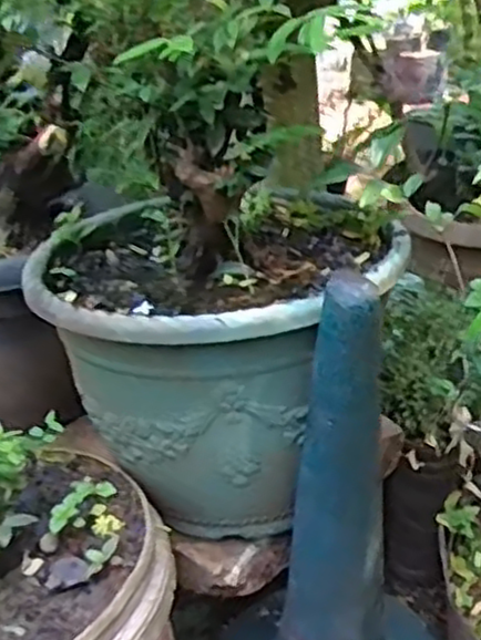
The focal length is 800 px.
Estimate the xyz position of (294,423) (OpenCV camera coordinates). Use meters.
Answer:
(0.044, 0.084, 0.639)

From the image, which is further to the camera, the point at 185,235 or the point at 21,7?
the point at 21,7

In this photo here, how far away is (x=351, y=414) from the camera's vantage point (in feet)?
1.91

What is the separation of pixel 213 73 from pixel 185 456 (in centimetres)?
30.0

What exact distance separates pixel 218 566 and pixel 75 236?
0.33m

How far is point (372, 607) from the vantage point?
2.302ft

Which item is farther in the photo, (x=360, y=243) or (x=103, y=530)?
(x=360, y=243)

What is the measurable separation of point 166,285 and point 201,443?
14.1 centimetres

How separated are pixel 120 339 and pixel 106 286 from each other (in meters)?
0.11

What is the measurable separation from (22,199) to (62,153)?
0.07m

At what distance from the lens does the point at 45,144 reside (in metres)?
0.86

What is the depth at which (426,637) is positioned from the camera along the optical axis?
0.88 m

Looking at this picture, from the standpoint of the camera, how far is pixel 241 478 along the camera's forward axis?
26.06 inches

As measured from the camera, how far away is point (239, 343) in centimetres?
58.3

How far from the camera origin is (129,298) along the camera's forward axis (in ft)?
2.20

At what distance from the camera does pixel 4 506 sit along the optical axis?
0.63 m

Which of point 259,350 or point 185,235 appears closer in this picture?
point 259,350

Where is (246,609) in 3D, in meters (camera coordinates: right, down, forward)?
(0.008, 0.337, 0.914)

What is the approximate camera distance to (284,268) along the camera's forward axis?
0.71 meters

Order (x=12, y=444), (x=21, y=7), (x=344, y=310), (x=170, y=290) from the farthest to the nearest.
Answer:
(x=21, y=7)
(x=170, y=290)
(x=12, y=444)
(x=344, y=310)

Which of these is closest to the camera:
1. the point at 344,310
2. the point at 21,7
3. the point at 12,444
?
the point at 344,310

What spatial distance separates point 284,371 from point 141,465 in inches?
6.24

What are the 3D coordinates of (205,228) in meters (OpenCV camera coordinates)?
(-0.029, -0.077, 0.698)
